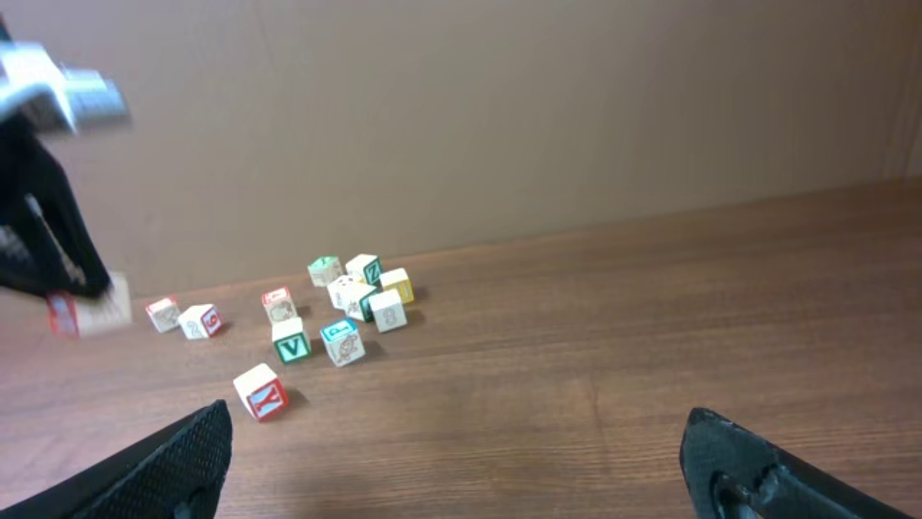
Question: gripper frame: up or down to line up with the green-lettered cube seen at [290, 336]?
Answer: down

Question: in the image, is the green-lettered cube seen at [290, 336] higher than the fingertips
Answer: yes

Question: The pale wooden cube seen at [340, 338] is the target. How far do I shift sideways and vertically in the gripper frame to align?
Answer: 10.9 centimeters left and 17.4 centimeters down

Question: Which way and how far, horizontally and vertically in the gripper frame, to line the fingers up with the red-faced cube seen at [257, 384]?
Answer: 16.5 centimeters left and 18.1 centimeters down

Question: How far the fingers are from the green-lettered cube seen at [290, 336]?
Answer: approximately 39.5 centimeters

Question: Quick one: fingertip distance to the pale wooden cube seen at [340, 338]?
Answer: approximately 35.4 centimeters

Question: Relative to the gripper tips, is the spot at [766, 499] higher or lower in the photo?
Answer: lower

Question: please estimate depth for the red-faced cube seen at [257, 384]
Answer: approximately 38.2 centimeters

